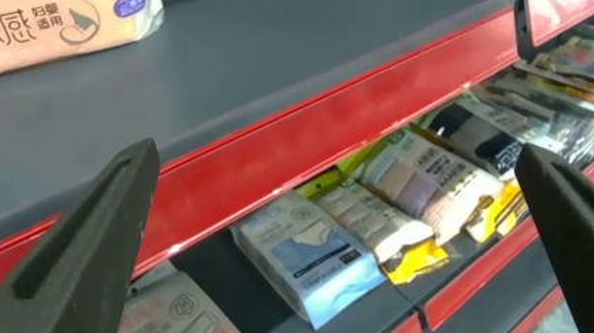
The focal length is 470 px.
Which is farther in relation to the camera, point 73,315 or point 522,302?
point 522,302

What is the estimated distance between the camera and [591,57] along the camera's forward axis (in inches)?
40.91

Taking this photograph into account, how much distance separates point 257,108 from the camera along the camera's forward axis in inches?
9.49

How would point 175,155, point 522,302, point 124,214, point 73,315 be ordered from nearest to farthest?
point 73,315, point 124,214, point 175,155, point 522,302

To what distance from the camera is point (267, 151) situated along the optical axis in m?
0.246

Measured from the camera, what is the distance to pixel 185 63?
277mm

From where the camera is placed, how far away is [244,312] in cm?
61.9

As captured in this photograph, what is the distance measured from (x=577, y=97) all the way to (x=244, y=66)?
89.3 centimetres

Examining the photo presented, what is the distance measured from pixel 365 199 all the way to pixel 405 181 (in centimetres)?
6.9

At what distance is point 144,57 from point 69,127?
7.3 centimetres

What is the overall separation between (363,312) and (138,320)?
0.291 m

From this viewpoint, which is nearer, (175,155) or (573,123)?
(175,155)

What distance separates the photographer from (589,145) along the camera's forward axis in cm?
81.2

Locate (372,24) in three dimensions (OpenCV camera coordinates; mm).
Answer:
(49, -92, 306)

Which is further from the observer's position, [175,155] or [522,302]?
[522,302]

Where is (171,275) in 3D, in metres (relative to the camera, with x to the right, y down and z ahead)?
(-0.175, 0.152, 0.653)

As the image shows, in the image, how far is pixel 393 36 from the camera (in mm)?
291

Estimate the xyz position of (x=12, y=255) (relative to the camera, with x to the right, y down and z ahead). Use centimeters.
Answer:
(-11.6, 3.6, 19.1)

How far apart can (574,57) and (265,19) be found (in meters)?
0.971

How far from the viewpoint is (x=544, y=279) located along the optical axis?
1.085m

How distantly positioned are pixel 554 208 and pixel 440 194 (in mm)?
603

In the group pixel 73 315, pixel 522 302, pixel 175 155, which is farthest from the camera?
pixel 522 302

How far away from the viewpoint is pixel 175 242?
0.747 feet
